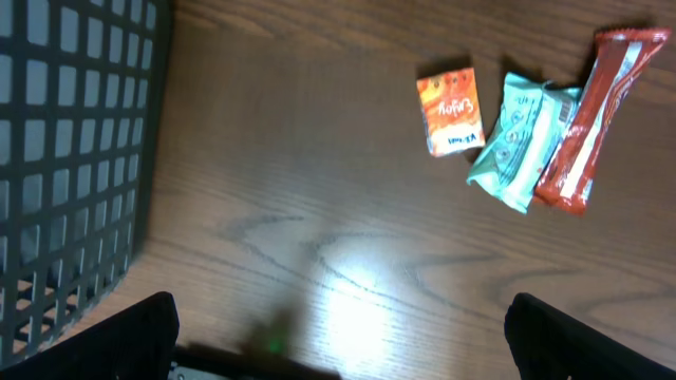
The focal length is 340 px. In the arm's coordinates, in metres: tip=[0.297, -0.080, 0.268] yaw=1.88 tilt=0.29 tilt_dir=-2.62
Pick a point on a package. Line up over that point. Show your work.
Package: pixel (447, 90)
Where the gripper would land: (356, 177)
Gap right in the image ≈ 0.084 m
Gap up in the image ≈ 0.088 m
Image right, in the arm's axes = (cos(yaw), sin(yaw)) = (cos(1.88), sin(1.88)) = (-0.304, 0.953)
Image up, in the arm's axes = (-sin(yaw), cos(yaw)) = (-0.953, -0.304)
Move = gap right × image right + gap up × image up = 0.084 × (-0.304, 0.953) + 0.088 × (-0.953, -0.304) = (-0.109, 0.053) m
New position = tip + move = (0.297, -0.080) + (-0.109, 0.053) = (0.188, -0.027) m
Distance to move = √((-0.109)² + 0.053²) = 0.121 m
Already lined up (within 0.02 m)? 0.121 ≥ 0.02, so no
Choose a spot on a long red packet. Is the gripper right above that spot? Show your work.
Long red packet: pixel (627, 46)
Where the gripper would land: (356, 177)
Gap right in the image ≈ 0.239 m
Gap up in the image ≈ 0.126 m
Image right, in the arm's axes = (cos(yaw), sin(yaw)) = (cos(1.88), sin(1.88)) = (-0.304, 0.953)
Image up, in the arm's axes = (-sin(yaw), cos(yaw)) = (-0.953, -0.304)
Move = gap right × image right + gap up × image up = 0.239 × (-0.304, 0.953) + 0.126 × (-0.953, -0.304) = (-0.193, 0.189) m
New position = tip + move = (0.297, -0.080) + (-0.193, 0.189) = (0.104, 0.109) m
Distance to move = √((-0.193)² + 0.189²) = 0.270 m
Lined up (within 0.02 m)? 0.270 ≥ 0.02, so no
